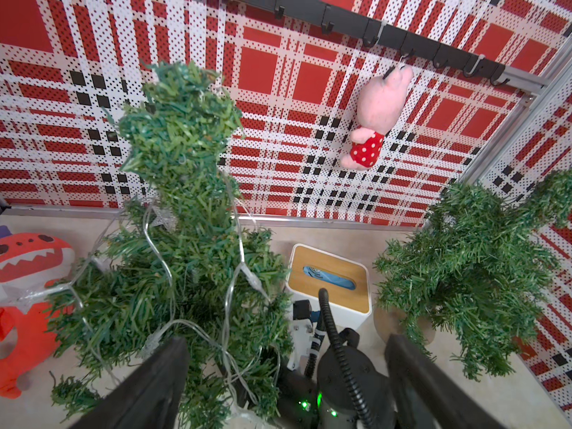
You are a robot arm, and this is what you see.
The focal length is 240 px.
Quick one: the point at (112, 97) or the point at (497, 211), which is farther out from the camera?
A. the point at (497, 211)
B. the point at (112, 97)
B.
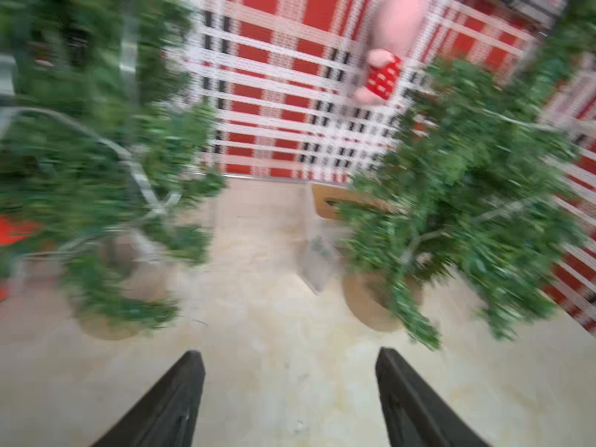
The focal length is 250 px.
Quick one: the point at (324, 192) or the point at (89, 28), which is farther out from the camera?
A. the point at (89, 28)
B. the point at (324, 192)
B.
